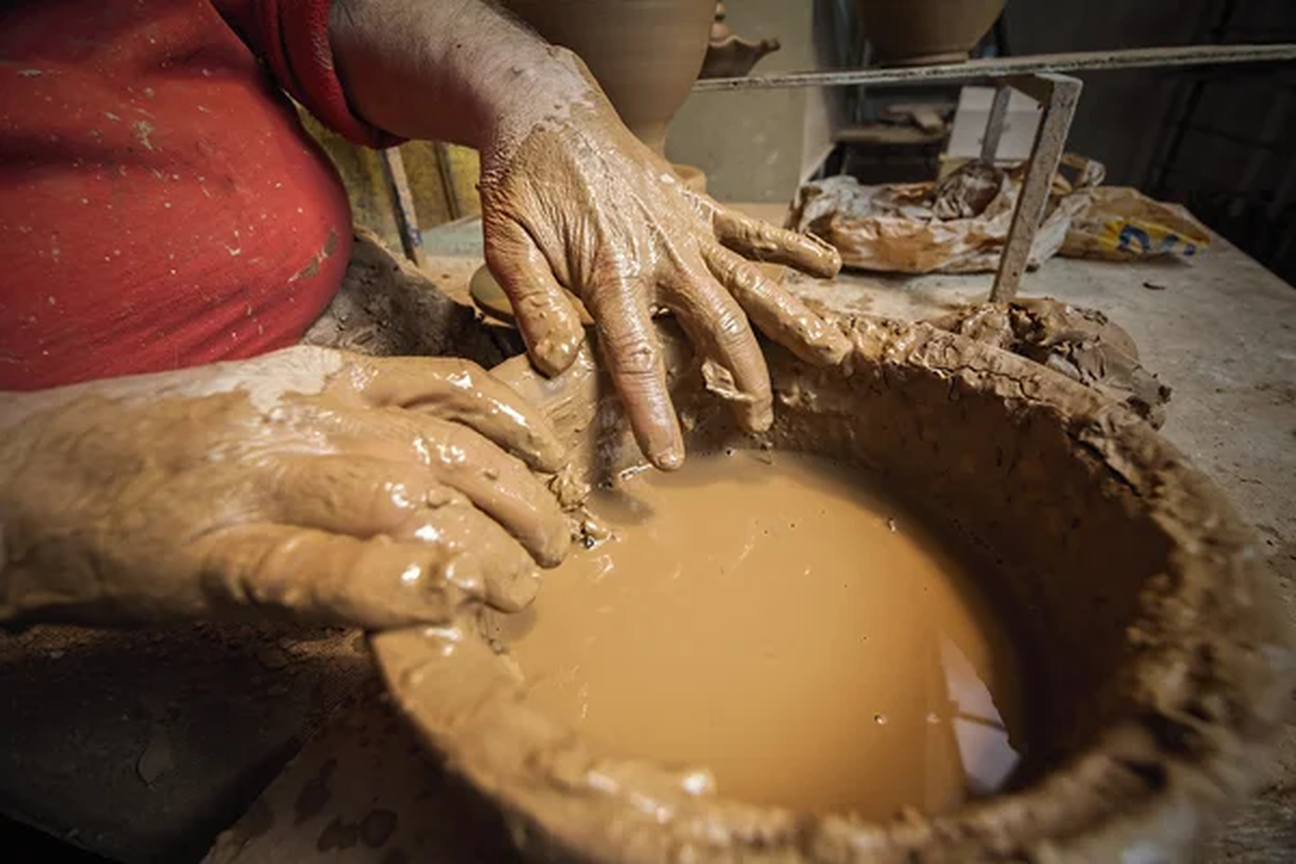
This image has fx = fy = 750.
Distance of the metal rod at pixel (x=1035, y=176) from the lens? Tell me briefly. -> It's 55.8cm away.
I need the width of the metal rod at pixel (x=1035, y=176). Tell me briefly. -> The metal rod at pixel (x=1035, y=176): about 1.8cm.
